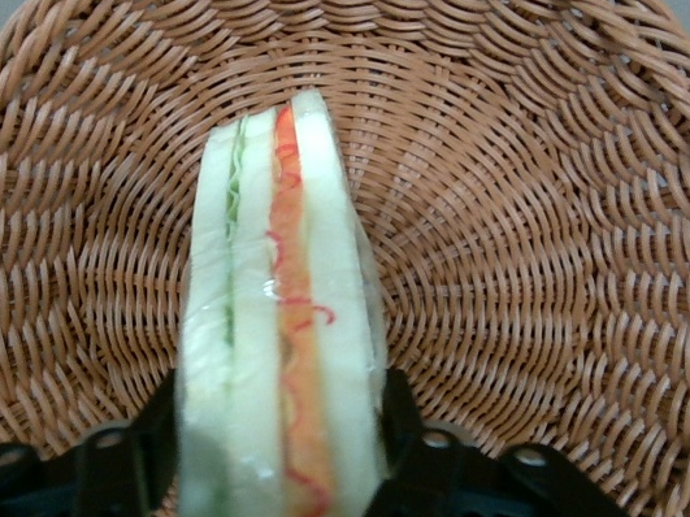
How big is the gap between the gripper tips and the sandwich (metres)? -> 0.044m
